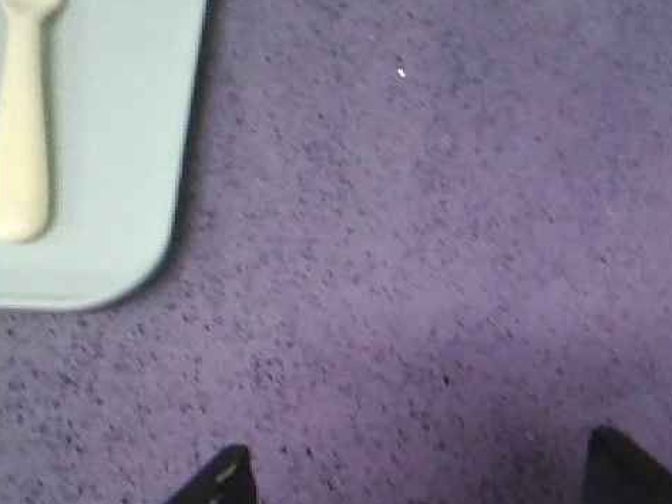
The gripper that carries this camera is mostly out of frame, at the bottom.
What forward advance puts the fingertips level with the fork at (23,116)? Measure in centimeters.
19.8
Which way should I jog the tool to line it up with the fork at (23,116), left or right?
left
